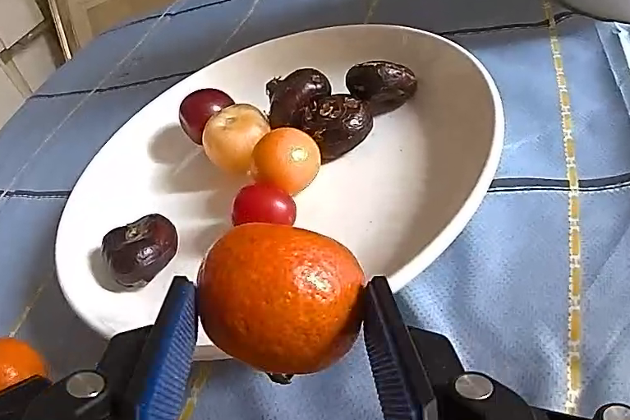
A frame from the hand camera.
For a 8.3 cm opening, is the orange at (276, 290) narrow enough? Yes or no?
Yes.
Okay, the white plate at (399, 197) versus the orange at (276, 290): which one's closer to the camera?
The orange.
